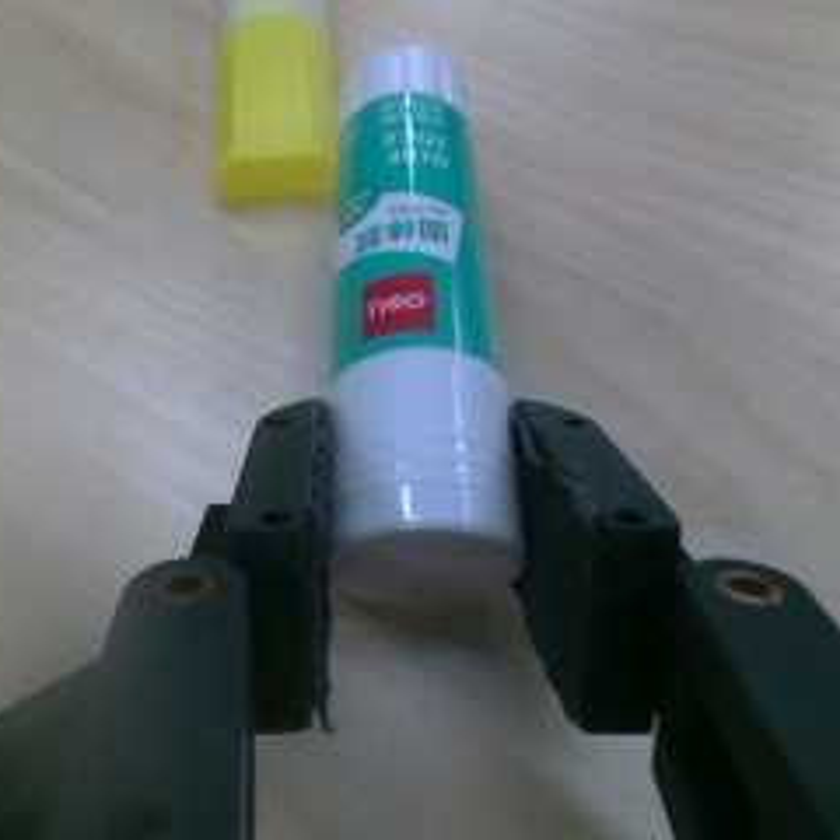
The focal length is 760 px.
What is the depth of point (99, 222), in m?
0.15
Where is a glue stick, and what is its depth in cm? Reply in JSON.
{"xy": [418, 264], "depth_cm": 9.9}
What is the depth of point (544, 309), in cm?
13.9
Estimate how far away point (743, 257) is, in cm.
14.2
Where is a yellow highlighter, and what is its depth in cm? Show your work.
Position in the image: (278, 96)
Opposite edges: (218, 103), (334, 103)
Size in the image = 334 - 218 = 116 px
True size ~ 2.3 cm
Depth = focal length * true size / size in the image = 760 * 2.3 / 116 = 15.1 cm
